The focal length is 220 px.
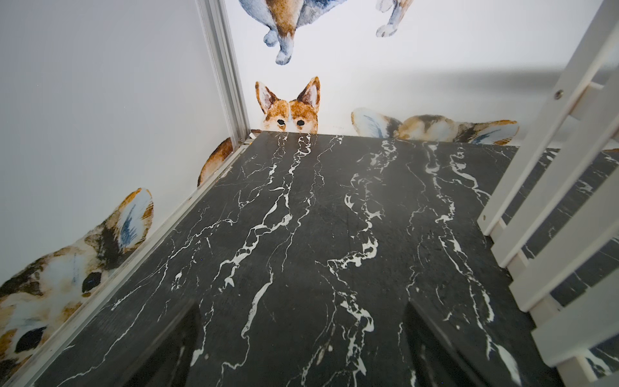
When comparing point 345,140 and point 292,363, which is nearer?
point 292,363

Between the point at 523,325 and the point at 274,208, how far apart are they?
262mm

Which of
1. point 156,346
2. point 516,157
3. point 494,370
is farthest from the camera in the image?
point 516,157

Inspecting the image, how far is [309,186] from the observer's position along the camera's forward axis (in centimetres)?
33.1

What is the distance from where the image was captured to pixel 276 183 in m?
0.343

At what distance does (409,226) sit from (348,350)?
0.148 meters

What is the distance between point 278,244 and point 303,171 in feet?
0.477

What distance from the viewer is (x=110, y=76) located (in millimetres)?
259

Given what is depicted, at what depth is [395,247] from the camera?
0.776ft

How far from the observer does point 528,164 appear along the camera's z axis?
7.42 inches

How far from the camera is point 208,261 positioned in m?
0.240

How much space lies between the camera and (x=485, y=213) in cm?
24.1

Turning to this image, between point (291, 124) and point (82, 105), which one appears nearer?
point (82, 105)

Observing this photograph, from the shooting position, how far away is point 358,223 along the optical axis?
26.6cm

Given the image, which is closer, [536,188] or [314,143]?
[536,188]

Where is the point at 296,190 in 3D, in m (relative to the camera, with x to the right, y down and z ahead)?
(-0.010, 0.002, 0.326)

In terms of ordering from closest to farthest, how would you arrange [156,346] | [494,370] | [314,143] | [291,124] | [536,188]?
1. [156,346]
2. [494,370]
3. [536,188]
4. [314,143]
5. [291,124]

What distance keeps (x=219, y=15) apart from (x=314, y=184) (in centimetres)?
34.5

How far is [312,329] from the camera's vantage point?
181mm

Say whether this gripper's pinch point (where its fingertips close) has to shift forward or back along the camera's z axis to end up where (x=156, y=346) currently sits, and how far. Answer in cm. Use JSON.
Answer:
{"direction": "back", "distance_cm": 2.8}

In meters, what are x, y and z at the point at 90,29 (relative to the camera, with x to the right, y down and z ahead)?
(-0.231, -0.163, 0.235)

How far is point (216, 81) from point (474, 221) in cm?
48.4

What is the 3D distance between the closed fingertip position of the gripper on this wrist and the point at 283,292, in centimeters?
12.1

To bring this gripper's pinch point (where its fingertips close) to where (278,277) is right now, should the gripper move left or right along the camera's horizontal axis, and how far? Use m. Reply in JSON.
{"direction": "left", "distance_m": 0.025}

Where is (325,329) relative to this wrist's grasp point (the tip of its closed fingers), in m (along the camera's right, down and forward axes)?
(0.019, 0.059, 0.085)

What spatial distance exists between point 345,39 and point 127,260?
1.573 feet

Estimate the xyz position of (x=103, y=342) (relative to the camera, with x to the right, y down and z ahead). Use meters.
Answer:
(-0.170, 0.122, 0.184)
